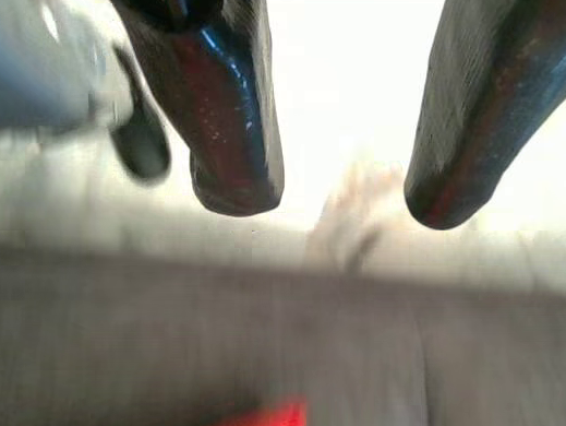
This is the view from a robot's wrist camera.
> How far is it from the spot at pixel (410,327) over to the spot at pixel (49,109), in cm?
They're about 28.5 cm apart.
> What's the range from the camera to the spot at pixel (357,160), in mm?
The camera is 685 mm from the spot at pixel (357,160).
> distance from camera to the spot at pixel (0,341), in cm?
Roughly 24.5 cm from the viewpoint.
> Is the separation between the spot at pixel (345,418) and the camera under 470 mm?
Yes.
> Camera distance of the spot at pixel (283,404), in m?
The camera is 0.267 m from the spot at pixel (283,404).
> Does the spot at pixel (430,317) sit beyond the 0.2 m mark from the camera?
Yes.
